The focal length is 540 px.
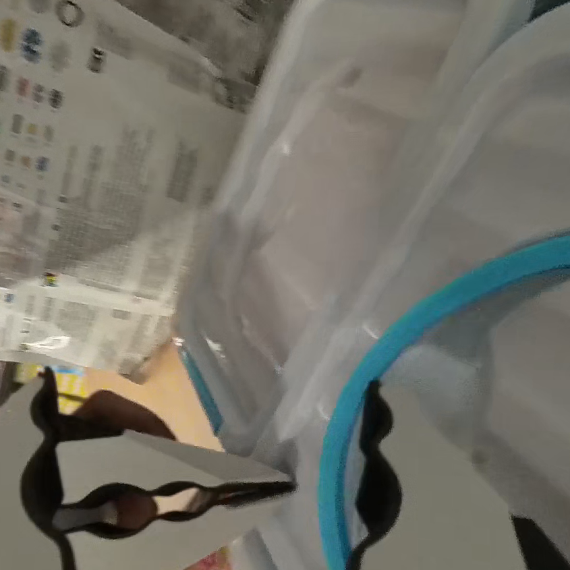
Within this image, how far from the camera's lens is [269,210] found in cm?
28.3

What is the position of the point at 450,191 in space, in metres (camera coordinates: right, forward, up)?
(0.046, 0.176, 0.023)

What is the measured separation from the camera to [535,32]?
164 mm

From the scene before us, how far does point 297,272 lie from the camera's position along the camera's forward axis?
24.0 centimetres

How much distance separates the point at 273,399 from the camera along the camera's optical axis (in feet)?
0.710

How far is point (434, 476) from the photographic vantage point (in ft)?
0.311

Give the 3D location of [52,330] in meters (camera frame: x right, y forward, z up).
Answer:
(-0.253, 0.566, -0.051)

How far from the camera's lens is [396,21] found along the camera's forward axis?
0.757 feet

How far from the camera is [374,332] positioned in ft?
0.593

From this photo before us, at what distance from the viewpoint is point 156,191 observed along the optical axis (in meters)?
0.497

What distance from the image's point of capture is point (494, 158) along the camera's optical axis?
16.7 centimetres
